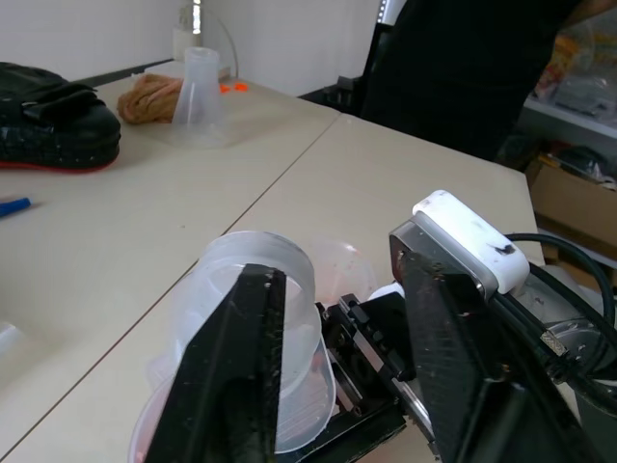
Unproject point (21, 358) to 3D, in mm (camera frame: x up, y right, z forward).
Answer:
(-94, -213, 279)

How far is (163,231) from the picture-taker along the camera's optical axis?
0.418 metres

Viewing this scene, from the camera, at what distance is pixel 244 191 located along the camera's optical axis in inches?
20.06

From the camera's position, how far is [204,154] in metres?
0.560

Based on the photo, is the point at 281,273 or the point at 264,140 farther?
the point at 264,140

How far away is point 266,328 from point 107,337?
11.40 inches

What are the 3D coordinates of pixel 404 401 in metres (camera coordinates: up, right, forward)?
(-0.072, 0.041, 0.159)

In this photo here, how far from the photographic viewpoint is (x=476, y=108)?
871 mm

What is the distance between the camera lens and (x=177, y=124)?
0.558m

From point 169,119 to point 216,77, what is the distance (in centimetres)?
11.2

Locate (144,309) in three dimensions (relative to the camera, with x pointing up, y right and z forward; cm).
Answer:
(-6.8, -14.5, 33.5)

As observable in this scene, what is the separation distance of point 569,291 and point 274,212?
1.099 ft

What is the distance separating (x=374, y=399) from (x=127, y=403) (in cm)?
19.7

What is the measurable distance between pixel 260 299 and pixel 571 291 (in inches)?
8.83

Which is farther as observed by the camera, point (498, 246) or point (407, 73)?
point (407, 73)

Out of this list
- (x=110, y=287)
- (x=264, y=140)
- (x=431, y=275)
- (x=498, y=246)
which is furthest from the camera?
(x=264, y=140)

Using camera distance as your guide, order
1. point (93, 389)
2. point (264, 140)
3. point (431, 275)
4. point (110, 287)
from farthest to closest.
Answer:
point (264, 140) → point (110, 287) → point (93, 389) → point (431, 275)

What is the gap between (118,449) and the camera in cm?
24.6

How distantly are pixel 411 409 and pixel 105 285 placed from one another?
29.6 cm

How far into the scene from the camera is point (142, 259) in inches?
14.90

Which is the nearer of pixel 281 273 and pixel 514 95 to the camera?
pixel 281 273

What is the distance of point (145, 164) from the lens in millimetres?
509

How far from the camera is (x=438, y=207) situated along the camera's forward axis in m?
0.147
